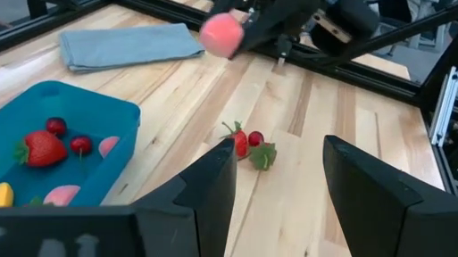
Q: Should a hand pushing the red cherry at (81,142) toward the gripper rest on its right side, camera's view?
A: no
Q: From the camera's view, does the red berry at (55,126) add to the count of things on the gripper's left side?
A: yes
